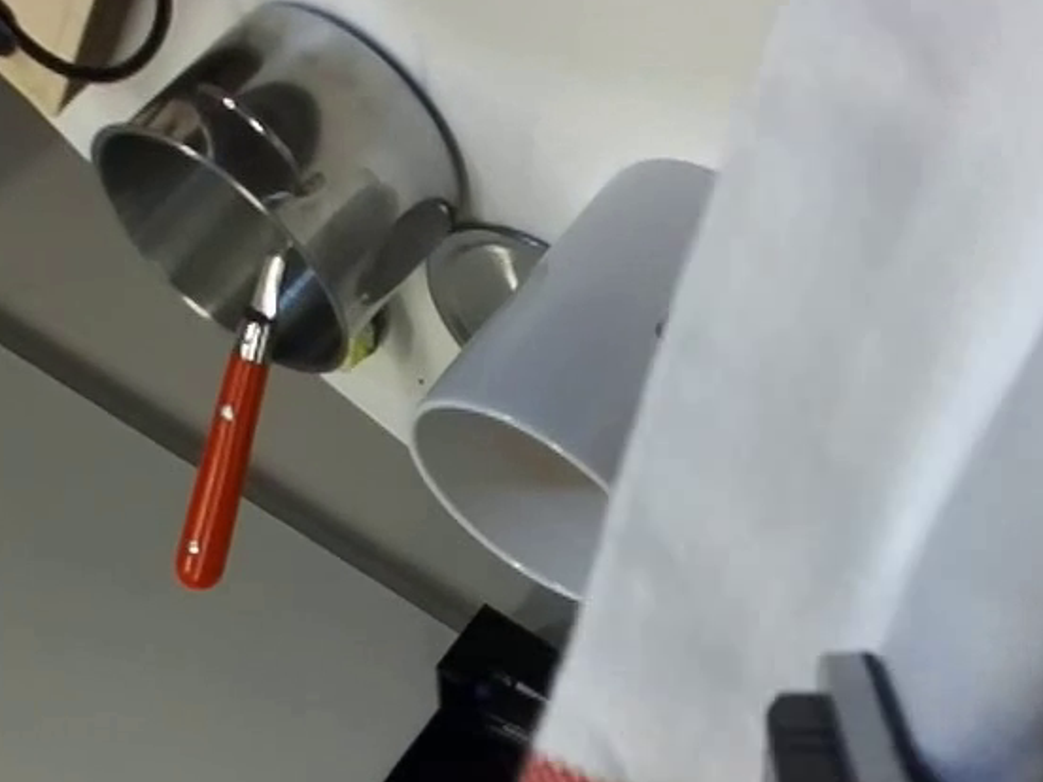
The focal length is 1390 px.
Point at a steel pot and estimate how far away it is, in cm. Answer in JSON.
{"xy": [286, 157], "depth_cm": 40.4}
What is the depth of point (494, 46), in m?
0.392
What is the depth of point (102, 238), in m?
1.379
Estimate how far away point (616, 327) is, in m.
0.362
